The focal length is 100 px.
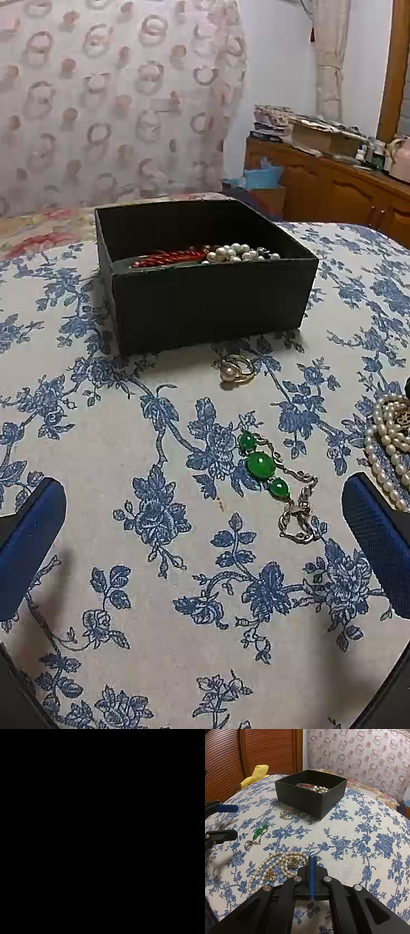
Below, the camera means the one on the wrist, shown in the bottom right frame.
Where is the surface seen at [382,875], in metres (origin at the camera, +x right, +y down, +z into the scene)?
(0.116, 0.068, 0.107)

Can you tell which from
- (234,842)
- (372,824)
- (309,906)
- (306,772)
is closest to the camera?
(309,906)

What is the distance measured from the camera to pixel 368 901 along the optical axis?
1.89 inches

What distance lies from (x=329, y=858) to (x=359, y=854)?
5.0cm

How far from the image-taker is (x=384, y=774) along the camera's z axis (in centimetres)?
115.7

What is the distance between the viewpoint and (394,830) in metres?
0.168

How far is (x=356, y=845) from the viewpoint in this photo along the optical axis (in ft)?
0.482

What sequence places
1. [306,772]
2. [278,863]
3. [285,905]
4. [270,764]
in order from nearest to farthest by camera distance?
[285,905], [278,863], [306,772], [270,764]

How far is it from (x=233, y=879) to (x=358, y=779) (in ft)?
7.113

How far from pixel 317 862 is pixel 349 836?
7.5cm

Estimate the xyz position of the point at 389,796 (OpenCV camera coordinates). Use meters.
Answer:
(1.064, -0.476, 0.883)

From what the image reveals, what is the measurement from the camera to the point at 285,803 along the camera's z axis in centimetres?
22.3

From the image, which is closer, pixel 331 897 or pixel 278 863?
pixel 331 897

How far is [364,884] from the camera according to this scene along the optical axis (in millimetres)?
104

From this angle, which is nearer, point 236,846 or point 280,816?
point 236,846

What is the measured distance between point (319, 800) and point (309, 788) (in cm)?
8.2

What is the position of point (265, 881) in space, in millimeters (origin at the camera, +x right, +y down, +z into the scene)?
(-58, 68, 113)

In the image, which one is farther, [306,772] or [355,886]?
[306,772]

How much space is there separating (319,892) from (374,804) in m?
0.289

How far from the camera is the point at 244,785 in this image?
19.03 inches

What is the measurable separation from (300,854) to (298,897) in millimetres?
77

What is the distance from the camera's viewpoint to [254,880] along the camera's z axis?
0.112 metres

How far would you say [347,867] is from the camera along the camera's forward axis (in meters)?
0.124
